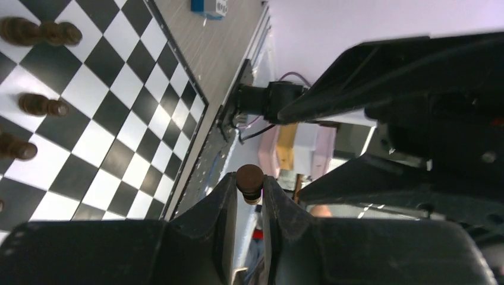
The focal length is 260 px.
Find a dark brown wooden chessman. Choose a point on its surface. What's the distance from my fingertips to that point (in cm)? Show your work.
Where the fingertips would meet: at (246, 174), depth ≈ 14.9 cm
Dark brown wooden chessman: at (37, 105), depth ≈ 16.1 cm
Forward = object depth - fingertip depth = 16.1 - 14.9 = 1.2 cm
Right of the fingertips ≈ -13.3 cm
Down from the fingertips ≈ -4.2 cm
Distance = √(forward² + right² + down²) = √(1.2² + (-13.3)² + (-4.2)²) = 14.0 cm
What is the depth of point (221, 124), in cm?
50.3
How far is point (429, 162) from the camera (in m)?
0.178
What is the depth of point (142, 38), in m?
0.255
